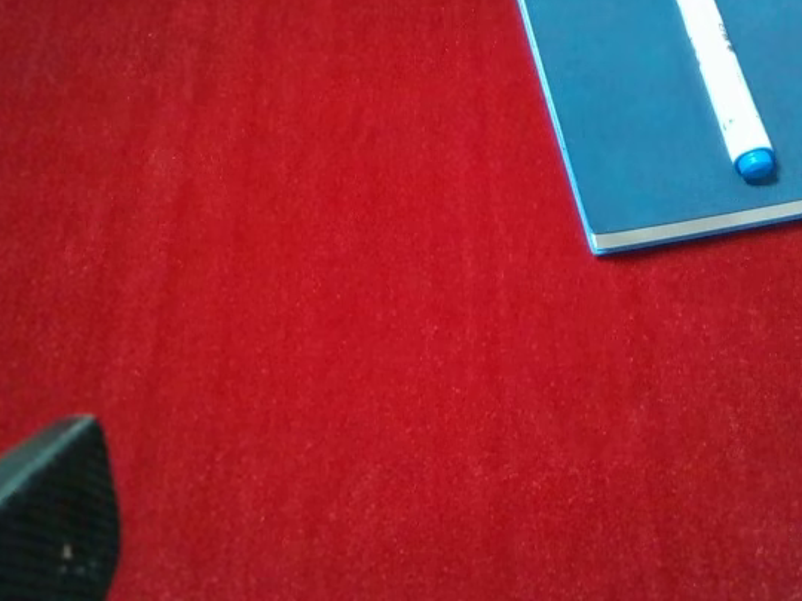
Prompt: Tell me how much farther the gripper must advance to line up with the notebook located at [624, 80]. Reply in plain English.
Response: The forward distance from the fingertips along the gripper's pointing direction to the notebook located at [624, 80] is 12.1 in.

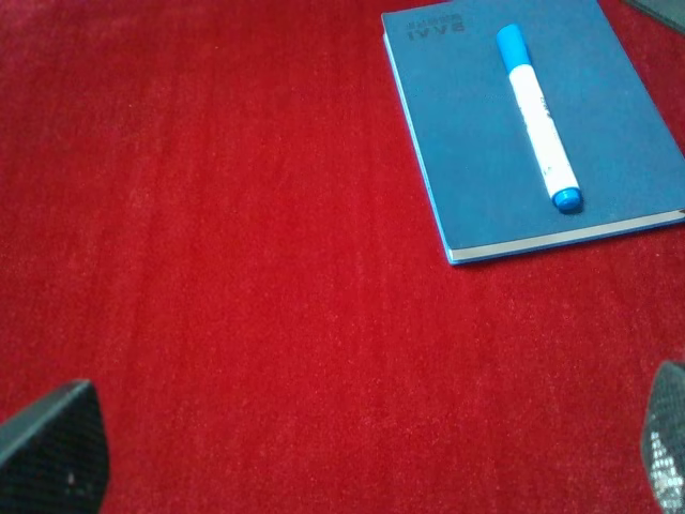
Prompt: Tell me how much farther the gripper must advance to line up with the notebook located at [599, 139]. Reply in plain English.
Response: The forward distance from the fingertips along the gripper's pointing direction to the notebook located at [599, 139] is 11.8 in.

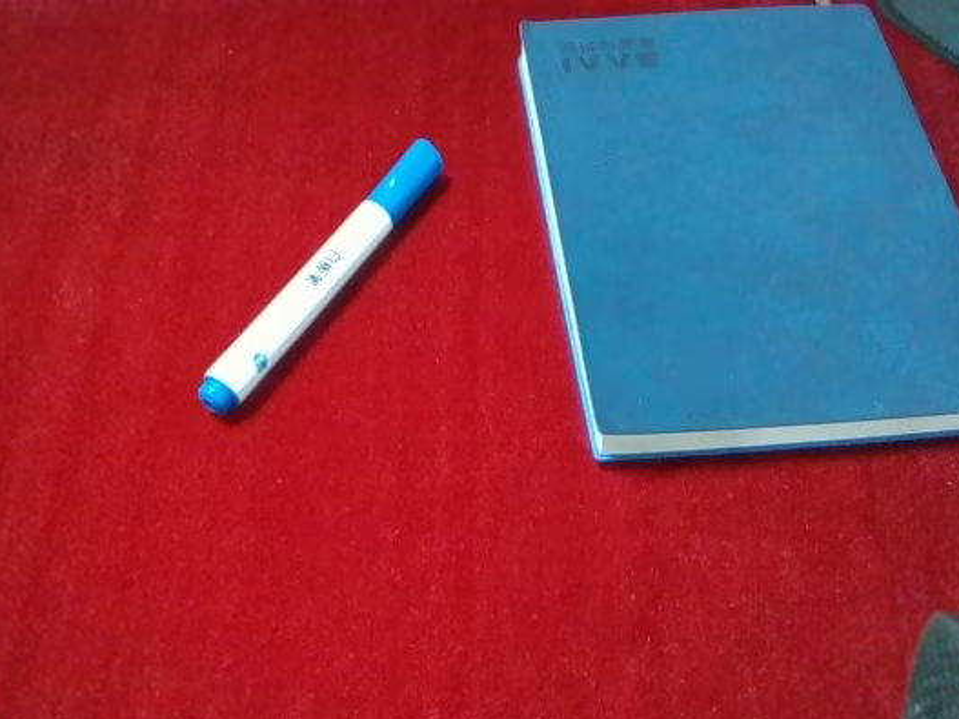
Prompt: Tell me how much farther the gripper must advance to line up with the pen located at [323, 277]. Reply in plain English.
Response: The forward distance from the fingertips along the gripper's pointing direction to the pen located at [323, 277] is 11.7 in.

